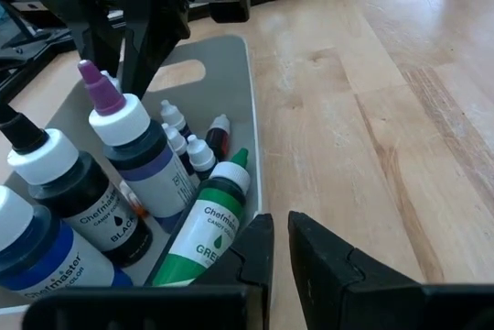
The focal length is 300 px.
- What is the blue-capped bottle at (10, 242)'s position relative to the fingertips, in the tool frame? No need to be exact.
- 11 cm left, 1 cm down, 0 cm forward
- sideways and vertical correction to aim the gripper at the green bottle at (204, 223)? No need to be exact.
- 4 cm left, 3 cm down
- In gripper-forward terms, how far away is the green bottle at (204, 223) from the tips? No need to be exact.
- roughly 5 cm
